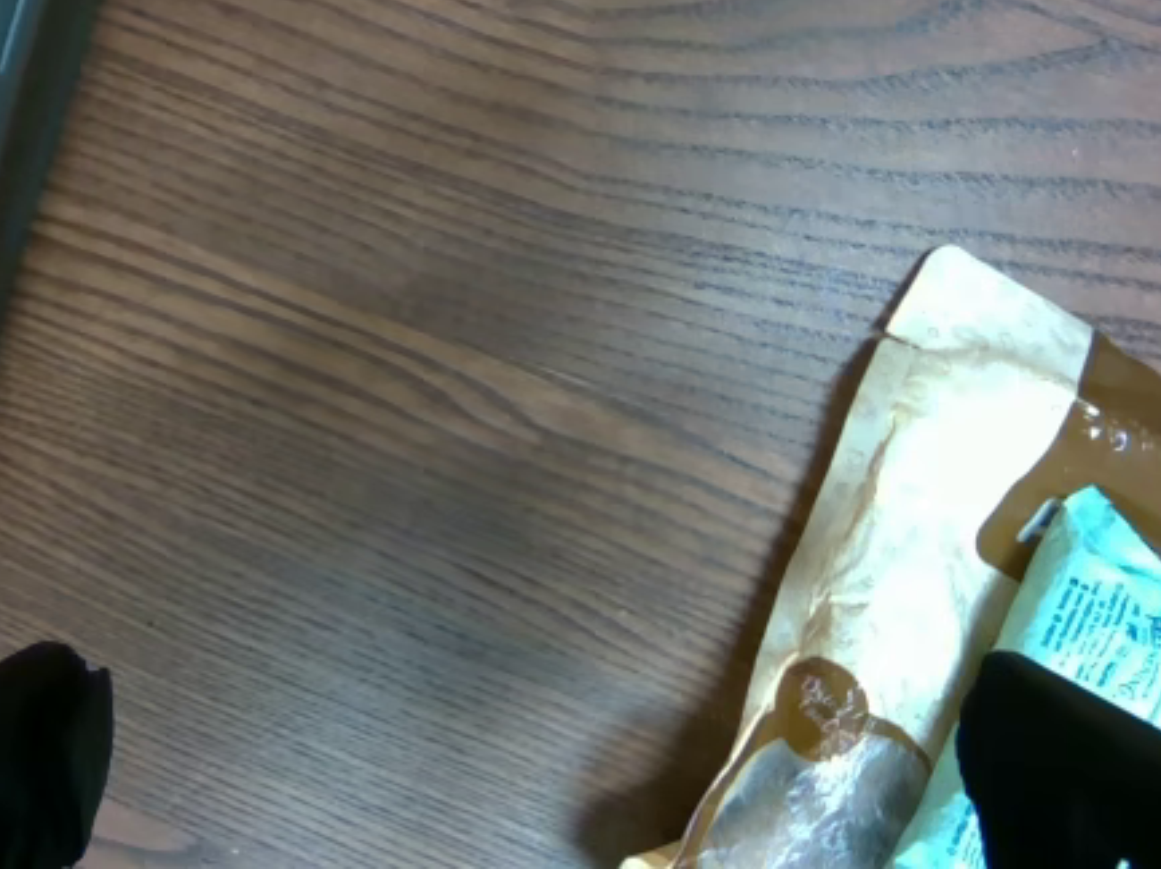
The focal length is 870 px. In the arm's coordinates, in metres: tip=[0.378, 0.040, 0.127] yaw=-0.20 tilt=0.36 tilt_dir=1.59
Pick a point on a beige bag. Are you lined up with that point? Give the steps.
Beige bag: at (1006, 414)
Going straight down, the gripper lands at: (550, 468)
Gap right in the picture ≈ 0.105 m
Gap up in the picture ≈ 0.019 m
Picture right, in the arm's axes = (cos(yaw), sin(yaw)) = (cos(-0.20), sin(-0.20)) = (0.980, -0.199)
Picture up, in the arm's axes = (-sin(yaw), cos(yaw)) = (0.199, 0.980)
Move = gap right × picture right + gap up × picture up = 0.105 × (0.980, -0.199) + 0.019 × (0.199, 0.980) = (0.107, -0.002) m
Goal = tip + move = (0.378, 0.040) + (0.107, -0.002) = (0.485, 0.038) m
Length of the move = √(0.107² + (-0.002)²) = 0.107 m
Lined up (within 0.02 m)? 0.107 ≥ 0.02, so no
